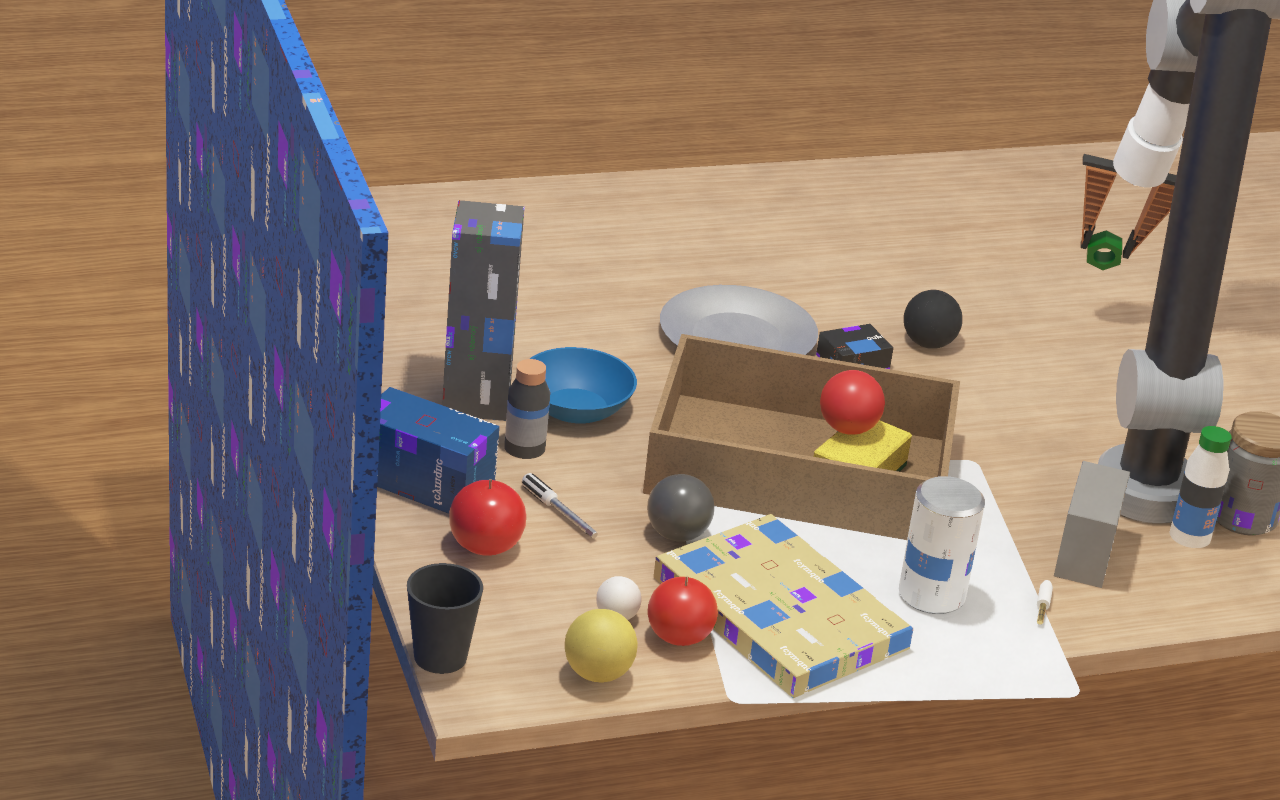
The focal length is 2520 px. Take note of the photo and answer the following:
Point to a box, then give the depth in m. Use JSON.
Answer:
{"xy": [856, 346], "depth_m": 2.791}

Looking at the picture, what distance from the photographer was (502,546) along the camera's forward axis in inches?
95.46

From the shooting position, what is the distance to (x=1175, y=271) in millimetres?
2501

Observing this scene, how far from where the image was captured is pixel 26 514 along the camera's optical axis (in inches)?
137.88

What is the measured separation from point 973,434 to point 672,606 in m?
0.536

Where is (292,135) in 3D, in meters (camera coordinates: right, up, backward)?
(-0.298, 0.226, -2.159)

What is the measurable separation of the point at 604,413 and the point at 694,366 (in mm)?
129

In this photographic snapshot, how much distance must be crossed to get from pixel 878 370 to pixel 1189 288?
0.346m

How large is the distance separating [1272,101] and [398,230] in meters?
2.628

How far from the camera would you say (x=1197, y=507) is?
254.9cm

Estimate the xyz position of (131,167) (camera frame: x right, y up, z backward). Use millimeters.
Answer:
(-884, 404, -4382)

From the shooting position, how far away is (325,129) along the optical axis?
2.048m

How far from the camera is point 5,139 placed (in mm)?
4426

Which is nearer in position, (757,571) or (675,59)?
(757,571)

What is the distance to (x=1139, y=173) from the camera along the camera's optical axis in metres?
2.745

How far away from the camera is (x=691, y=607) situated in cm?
232.4

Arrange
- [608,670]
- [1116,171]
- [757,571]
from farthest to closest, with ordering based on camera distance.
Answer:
[1116,171] > [757,571] > [608,670]

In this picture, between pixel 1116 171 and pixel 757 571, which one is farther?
pixel 1116 171

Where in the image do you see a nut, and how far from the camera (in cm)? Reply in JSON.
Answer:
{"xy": [1104, 257], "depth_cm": 288.2}
